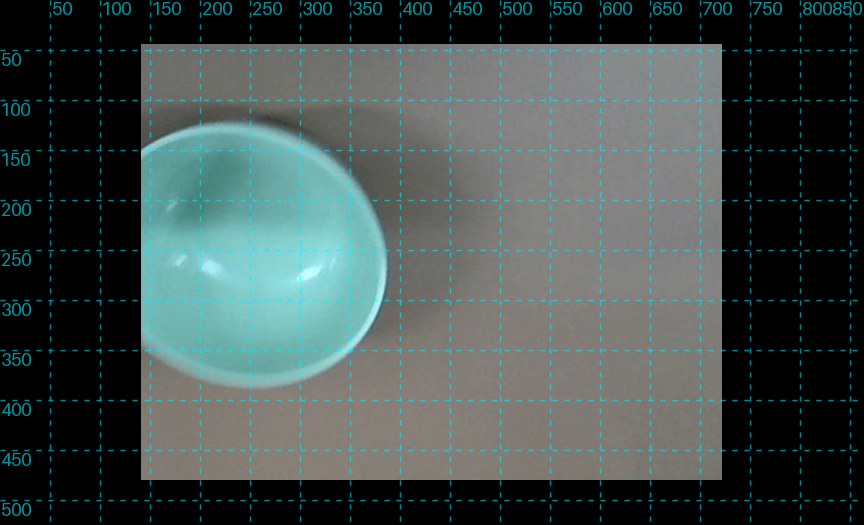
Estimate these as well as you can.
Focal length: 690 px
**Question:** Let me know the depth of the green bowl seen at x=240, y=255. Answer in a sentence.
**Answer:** In this image, the depth of the green bowl seen at x=240, y=255 is roughly 354 mm.

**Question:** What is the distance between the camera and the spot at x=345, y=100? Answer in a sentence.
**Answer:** The distance from the camera to the spot at x=345, y=100 is 332 mm.

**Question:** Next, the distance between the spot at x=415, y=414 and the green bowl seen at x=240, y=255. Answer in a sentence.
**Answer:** The direct distance between the spot at x=415, y=414 and the green bowl seen at x=240, y=255 works out to 148 mm.

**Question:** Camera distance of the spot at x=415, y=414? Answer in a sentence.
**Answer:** The distance from the camera to the spot at x=415, y=414 comes out to 422 mm.

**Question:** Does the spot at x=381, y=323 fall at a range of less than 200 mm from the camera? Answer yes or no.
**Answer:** No

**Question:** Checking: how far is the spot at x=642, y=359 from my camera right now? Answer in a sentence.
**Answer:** The camera sees the spot at x=642, y=359 at a depth of 405 mm.

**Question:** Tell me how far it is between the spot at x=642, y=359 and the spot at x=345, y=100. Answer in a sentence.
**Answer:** The estimated distance from the spot at x=345, y=100 to the spot at x=642, y=359 is 219 mm.

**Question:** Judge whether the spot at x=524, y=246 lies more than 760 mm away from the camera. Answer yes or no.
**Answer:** No

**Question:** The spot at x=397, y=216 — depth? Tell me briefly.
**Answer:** The depth of the spot at x=397, y=216 is 363 mm.

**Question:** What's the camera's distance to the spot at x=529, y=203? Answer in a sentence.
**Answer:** From the viewpoint of this photo, the spot at x=529, y=203 is 360 mm away.

